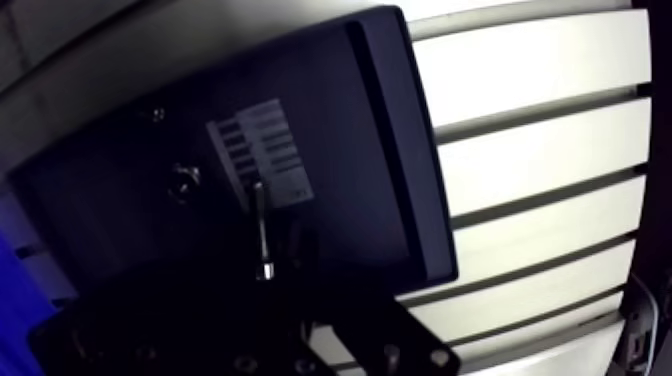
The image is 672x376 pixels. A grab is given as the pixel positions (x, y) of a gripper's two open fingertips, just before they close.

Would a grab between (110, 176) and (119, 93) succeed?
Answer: No

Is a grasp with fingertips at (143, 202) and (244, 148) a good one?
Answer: Yes

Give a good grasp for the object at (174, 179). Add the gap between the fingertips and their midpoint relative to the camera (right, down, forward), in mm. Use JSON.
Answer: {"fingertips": [[157, 151], [220, 205]], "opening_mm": 41, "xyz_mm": [-68, -10, 173]}

